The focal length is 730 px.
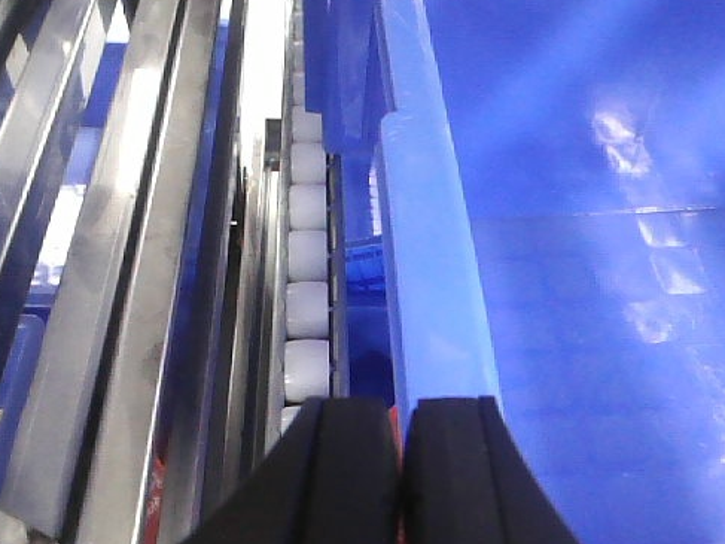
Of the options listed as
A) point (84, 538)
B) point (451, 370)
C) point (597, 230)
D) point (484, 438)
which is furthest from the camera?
point (597, 230)

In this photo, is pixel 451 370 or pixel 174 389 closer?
pixel 451 370

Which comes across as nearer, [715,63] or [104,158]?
[715,63]

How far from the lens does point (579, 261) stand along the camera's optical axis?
407 mm

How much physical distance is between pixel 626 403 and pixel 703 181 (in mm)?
147

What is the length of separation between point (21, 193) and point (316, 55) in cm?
17.5

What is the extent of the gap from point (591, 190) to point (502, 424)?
0.339 metres

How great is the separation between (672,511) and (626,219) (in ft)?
0.552

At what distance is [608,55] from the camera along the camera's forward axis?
33.6 centimetres

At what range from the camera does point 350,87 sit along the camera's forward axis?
39.8 cm

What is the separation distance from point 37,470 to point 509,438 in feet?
0.907

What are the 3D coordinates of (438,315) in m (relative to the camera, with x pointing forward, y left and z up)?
(0.184, -0.019, -0.011)

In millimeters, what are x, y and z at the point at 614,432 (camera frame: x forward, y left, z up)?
(345, -117, -75)

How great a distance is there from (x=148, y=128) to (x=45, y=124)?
5.8 cm

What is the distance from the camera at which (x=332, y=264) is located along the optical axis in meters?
0.448

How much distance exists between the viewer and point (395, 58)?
0.247 meters

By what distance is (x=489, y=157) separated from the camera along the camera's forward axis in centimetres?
38.9

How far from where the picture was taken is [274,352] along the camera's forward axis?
408 mm

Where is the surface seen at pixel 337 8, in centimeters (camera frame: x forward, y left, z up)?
(34.7, 1.2, 12.6)

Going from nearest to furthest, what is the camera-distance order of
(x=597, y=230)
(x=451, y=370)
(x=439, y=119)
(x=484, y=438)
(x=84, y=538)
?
(x=484, y=438) < (x=451, y=370) < (x=439, y=119) < (x=84, y=538) < (x=597, y=230)

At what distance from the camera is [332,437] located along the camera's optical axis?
10.1 centimetres

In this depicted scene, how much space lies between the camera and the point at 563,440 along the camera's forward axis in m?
0.343

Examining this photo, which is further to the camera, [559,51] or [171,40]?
[171,40]
